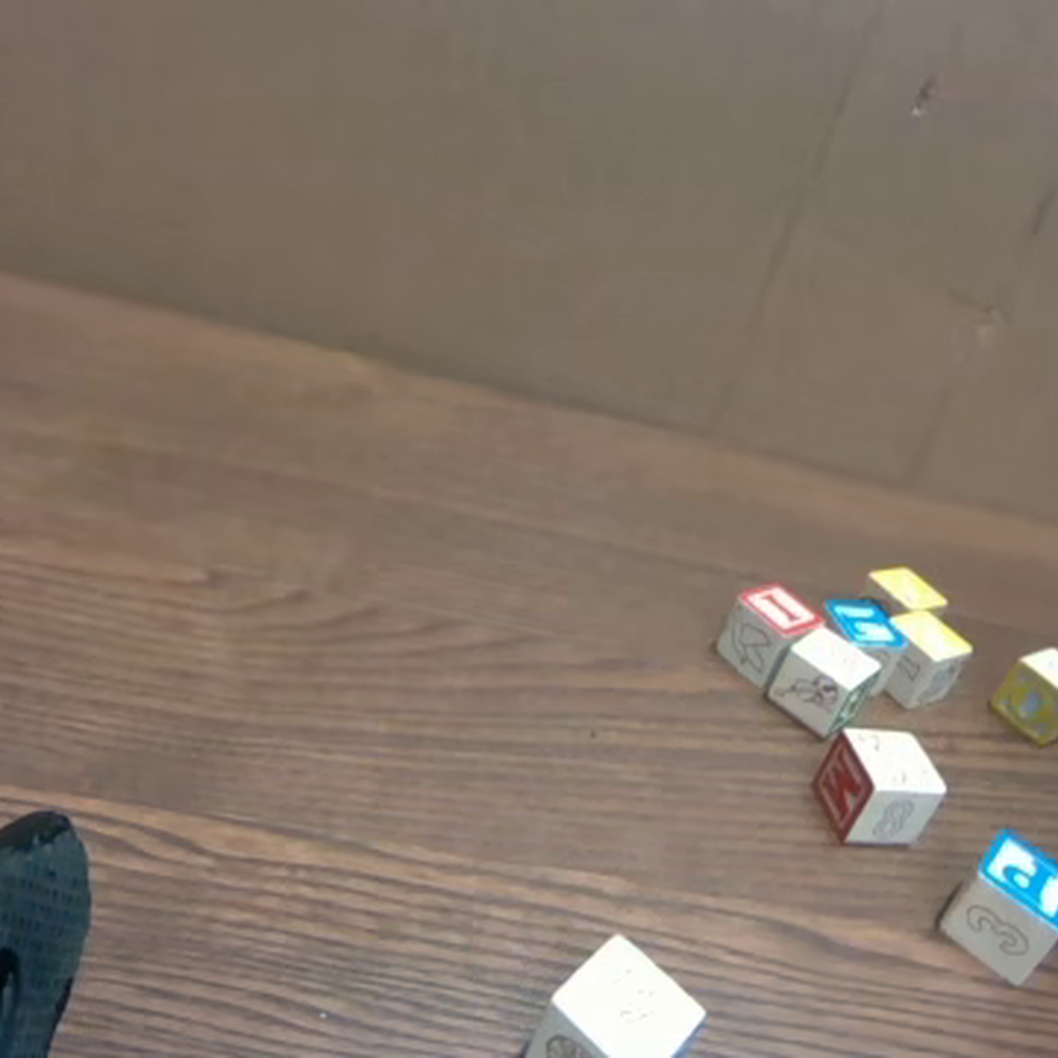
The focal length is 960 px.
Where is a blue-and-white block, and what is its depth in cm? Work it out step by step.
Position in the image: (1009, 915)
Opposite edges: (979, 956), (1047, 860)
Size in the image = sqrt((1047 - 979)^2 + (956 - 860)^2) = 118 px
Real size ≈ 3.9 cm
Distance = focal length * real size / size in the image = 960 * 3.9 / 118 = 31.7 cm
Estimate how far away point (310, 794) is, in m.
0.30
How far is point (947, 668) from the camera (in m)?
0.42
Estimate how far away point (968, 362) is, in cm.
61.5
